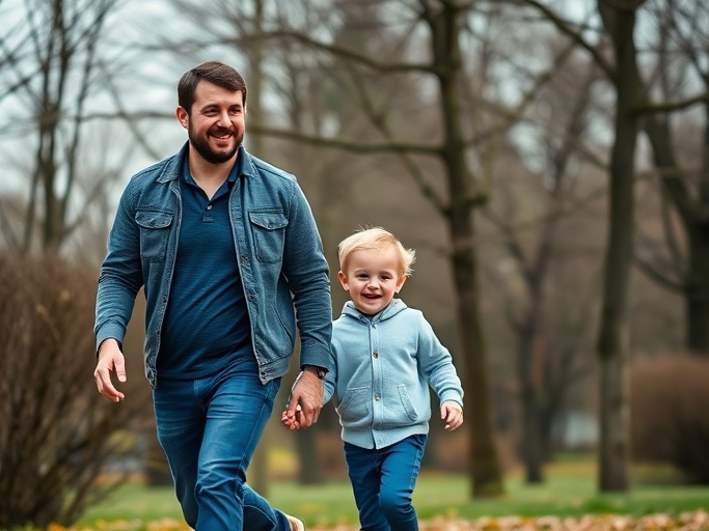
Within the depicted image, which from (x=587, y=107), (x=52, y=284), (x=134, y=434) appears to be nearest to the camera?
(x=52, y=284)

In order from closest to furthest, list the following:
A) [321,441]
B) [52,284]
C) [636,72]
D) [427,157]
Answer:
[52,284] < [636,72] < [427,157] < [321,441]

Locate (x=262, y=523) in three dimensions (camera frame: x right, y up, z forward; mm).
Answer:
(-374, -1043, 9051)

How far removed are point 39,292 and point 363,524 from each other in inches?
287

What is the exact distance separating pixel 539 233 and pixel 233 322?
4489 cm

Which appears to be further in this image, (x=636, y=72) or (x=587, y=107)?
(x=587, y=107)

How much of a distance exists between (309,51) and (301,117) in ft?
30.3

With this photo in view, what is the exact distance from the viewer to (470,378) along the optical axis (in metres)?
29.6

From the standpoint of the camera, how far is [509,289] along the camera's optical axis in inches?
2570

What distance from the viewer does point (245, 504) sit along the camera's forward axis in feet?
29.1

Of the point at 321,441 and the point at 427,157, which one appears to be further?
the point at 321,441

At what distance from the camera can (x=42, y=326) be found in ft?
54.4

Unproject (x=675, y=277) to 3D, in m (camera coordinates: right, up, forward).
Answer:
(7.61, -0.28, 53.07)

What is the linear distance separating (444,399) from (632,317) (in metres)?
59.4

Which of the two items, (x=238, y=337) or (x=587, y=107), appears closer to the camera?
(x=238, y=337)

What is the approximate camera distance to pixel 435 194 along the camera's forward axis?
100 feet

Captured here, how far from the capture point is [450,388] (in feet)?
31.3

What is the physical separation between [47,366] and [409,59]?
35.3 m

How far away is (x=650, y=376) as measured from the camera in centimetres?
3768

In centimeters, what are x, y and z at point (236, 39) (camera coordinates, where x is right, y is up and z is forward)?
(-135, 258, 2557)

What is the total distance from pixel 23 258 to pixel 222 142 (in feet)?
30.3

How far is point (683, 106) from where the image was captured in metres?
26.6

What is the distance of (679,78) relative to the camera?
43223 millimetres
